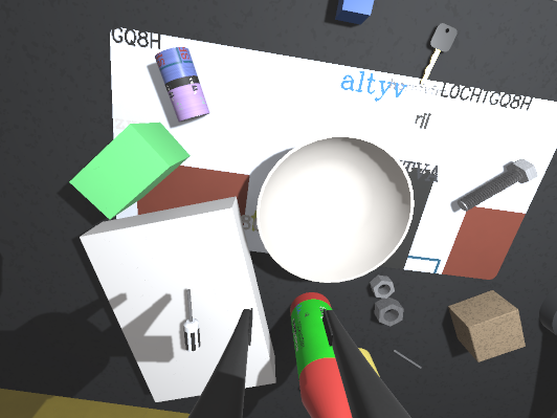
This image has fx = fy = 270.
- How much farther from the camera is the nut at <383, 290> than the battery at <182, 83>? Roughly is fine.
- About 5 inches
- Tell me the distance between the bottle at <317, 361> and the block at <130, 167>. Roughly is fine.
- About 10 inches
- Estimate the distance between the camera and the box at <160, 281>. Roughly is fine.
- About 12 inches
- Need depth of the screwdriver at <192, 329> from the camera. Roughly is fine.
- About 12 inches
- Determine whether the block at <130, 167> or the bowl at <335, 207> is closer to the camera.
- The block
